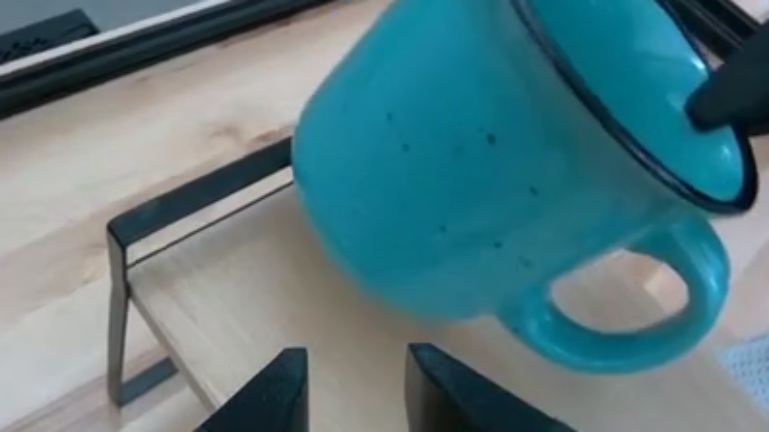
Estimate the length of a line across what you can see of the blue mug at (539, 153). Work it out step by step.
Physical size ≈ 12.6 cm
Opposite edges: (378, 21), (722, 304)
Apparent size = √((722 − 378)² + (304 − 21)²) = 445 px
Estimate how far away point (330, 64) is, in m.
0.53
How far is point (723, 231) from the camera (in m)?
0.54
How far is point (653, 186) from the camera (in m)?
0.14
